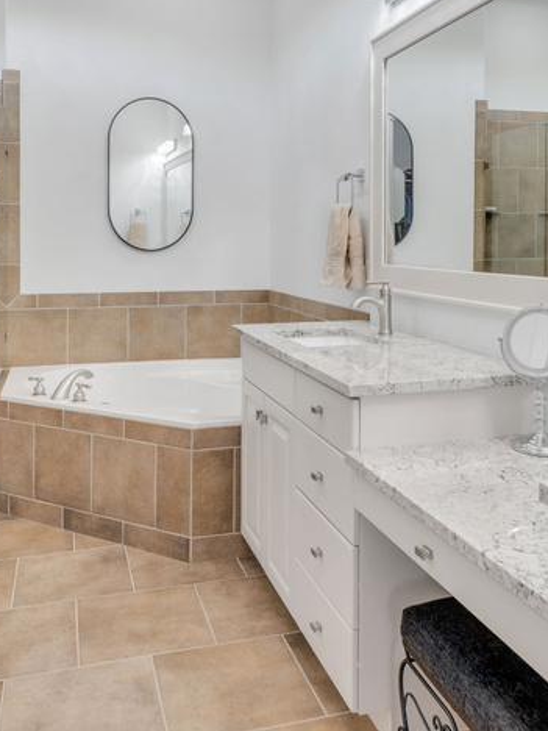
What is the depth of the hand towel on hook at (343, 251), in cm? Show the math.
Opposite edges: (351, 204), (340, 287)
True span ~ 33.7 cm
Apparent span = sqrt((351 - 340)**2 + (287 - 204)**2) = 84 px
Focal length ~ 690 px
Depth = focal length * true span / apparent span = 690 * 33.7 / 84 = 276.8 cm
